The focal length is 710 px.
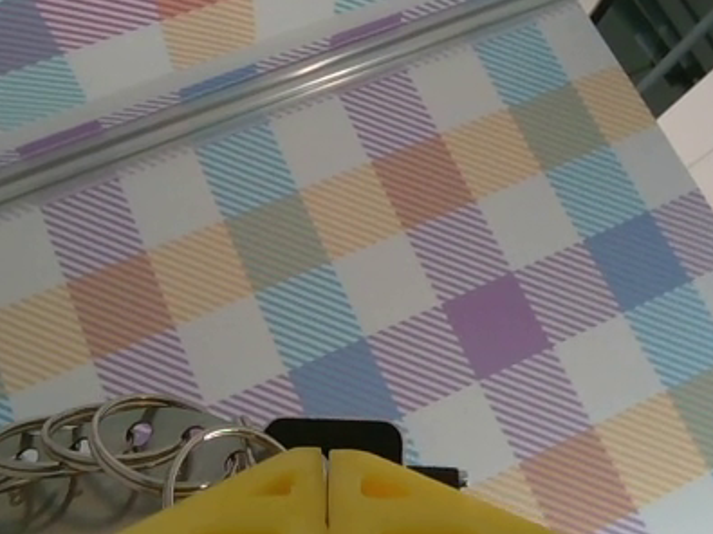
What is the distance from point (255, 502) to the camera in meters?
0.077

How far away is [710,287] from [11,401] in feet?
2.435

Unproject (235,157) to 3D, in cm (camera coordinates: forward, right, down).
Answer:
(77.9, -13.5, -12.2)

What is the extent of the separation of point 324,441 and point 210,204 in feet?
1.938

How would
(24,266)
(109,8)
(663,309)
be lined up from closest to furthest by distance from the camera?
(109,8) < (24,266) < (663,309)

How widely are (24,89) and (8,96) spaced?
0.054 ft

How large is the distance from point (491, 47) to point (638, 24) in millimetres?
2573

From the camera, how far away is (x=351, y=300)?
75.5 centimetres

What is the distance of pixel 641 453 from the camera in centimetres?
74.5

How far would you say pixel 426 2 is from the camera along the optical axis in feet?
2.587

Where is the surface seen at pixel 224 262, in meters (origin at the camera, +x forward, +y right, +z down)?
(0.751, -0.141, -0.005)

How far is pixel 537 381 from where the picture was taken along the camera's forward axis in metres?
0.753

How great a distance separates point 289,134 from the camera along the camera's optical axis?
2.600 feet

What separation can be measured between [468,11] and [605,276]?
0.343m

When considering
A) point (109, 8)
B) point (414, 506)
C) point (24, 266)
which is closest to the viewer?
point (414, 506)

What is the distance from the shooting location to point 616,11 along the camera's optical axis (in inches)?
123.19

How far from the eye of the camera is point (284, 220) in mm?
768

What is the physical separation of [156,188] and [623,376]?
21.10 inches

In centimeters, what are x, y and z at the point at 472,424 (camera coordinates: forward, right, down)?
(73.6, 11.6, 15.9)

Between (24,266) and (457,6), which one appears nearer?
(24,266)

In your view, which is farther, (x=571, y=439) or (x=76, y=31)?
(x=571, y=439)

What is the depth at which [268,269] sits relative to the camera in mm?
754

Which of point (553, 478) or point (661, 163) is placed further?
point (661, 163)
